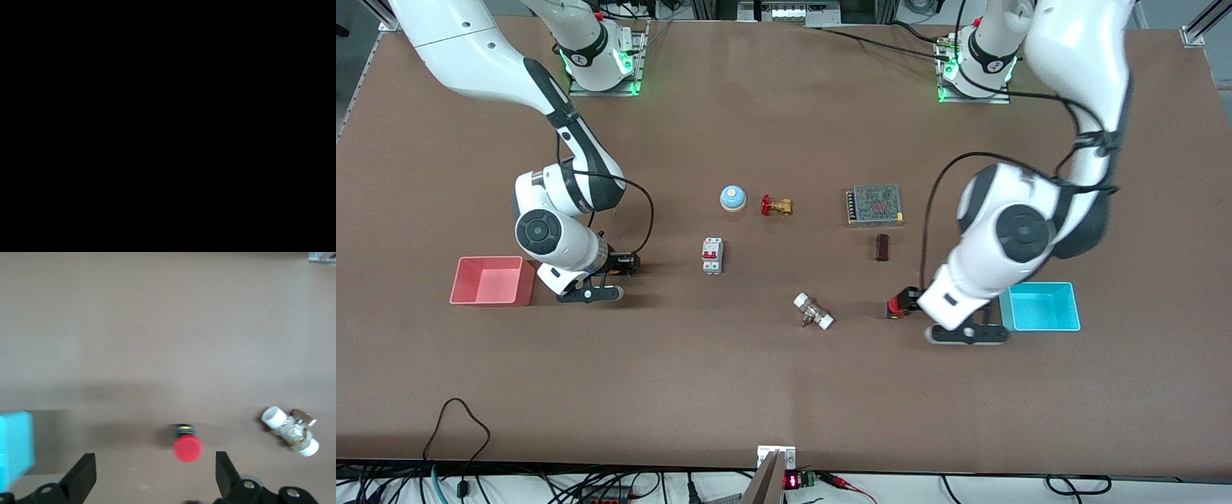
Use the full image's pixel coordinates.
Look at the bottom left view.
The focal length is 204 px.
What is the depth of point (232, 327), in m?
0.36
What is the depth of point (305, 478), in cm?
38.3
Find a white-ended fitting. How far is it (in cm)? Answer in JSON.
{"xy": [290, 432], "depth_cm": 34.6}
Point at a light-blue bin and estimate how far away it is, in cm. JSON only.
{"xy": [15, 449], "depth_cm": 30.5}
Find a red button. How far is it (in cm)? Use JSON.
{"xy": [186, 445], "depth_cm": 29.5}
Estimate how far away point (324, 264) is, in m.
0.37
